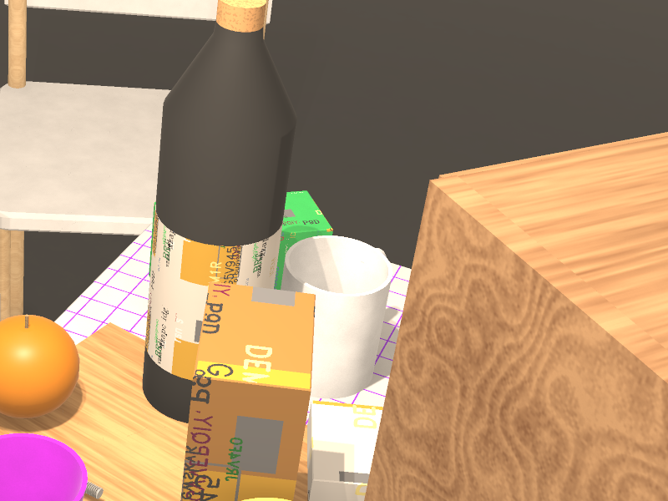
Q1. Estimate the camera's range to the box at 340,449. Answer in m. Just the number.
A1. 0.896

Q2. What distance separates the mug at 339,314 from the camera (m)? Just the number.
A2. 0.943

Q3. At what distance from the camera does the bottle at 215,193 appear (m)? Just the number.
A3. 0.834

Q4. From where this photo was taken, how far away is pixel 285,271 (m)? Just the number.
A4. 0.958

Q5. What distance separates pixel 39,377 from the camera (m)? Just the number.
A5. 0.880

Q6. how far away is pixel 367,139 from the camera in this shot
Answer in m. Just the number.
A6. 3.119

